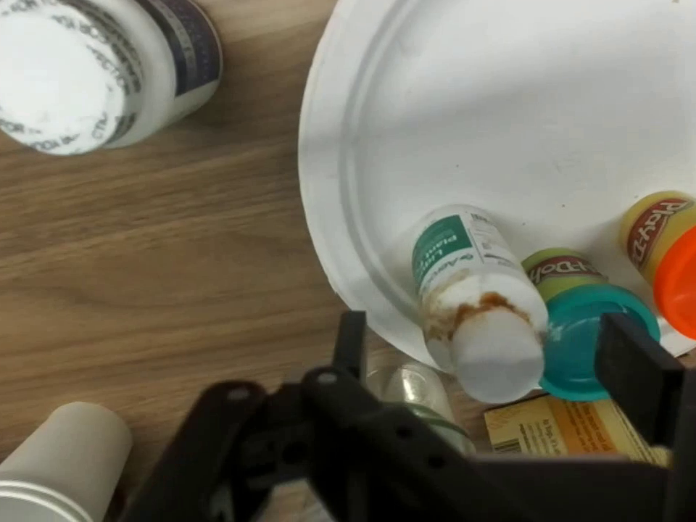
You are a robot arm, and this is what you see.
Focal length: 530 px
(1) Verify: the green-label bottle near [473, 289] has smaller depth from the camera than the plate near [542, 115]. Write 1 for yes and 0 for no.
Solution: 1
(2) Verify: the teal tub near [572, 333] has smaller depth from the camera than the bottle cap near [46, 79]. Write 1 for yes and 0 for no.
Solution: 0
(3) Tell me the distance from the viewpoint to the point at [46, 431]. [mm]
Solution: 276 millimeters, roughly.
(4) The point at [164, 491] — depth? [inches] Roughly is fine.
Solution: Roughly 3 inches.
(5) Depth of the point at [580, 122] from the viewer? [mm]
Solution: I'd say 213 millimeters.
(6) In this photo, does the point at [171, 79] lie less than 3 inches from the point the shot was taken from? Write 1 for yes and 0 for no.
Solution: 0
